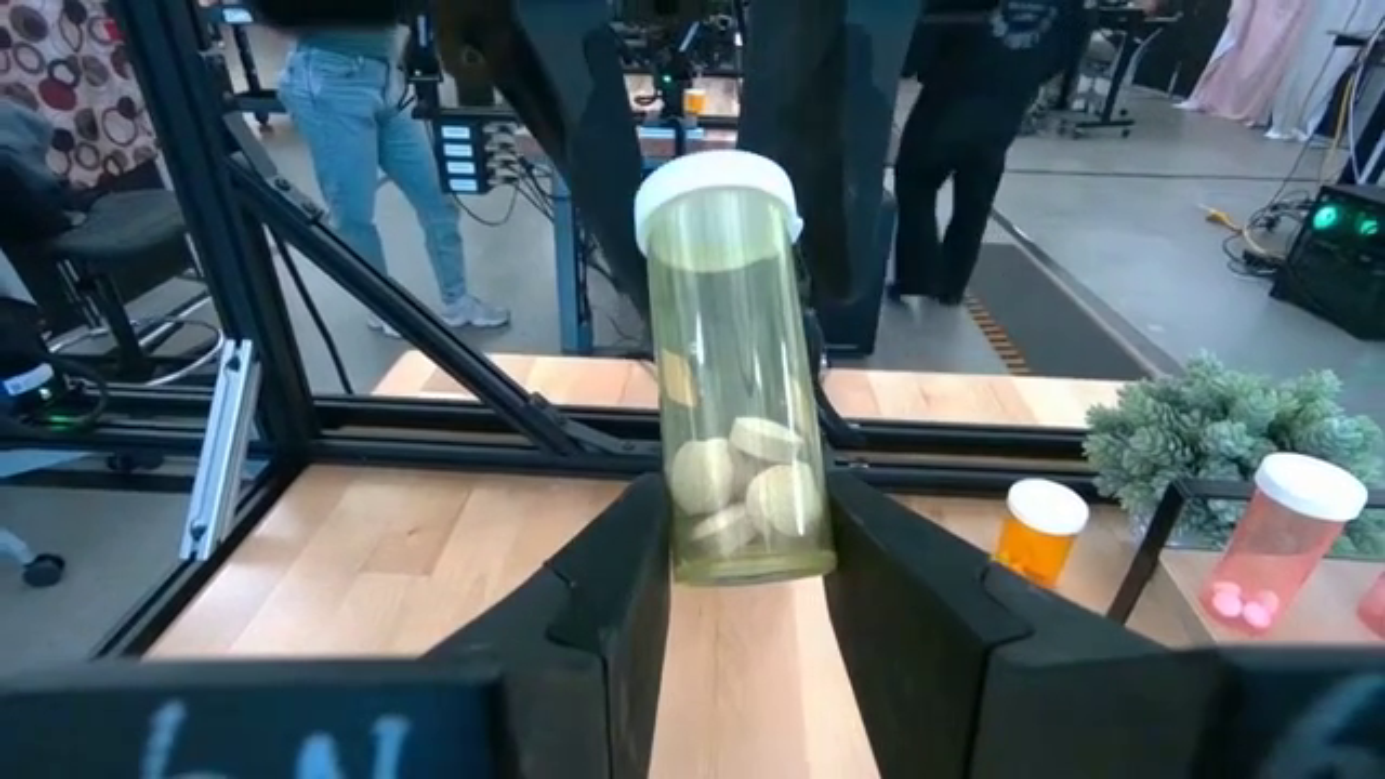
Judging from the image, the pale green-yellow medicine bottle seen at [736, 371] is about 6.5cm long.
Relative to the camera, the pale green-yellow medicine bottle seen at [736, 371] sits at a depth of 10.0cm.
Lengthwise, the pink bottle seen at [1277, 539] comes in at around 6.5cm.
The pink bottle seen at [1277, 539] sits 22.8cm from the camera.
The physical width of the pale green-yellow medicine bottle seen at [736, 371] comes out to 2.2cm.
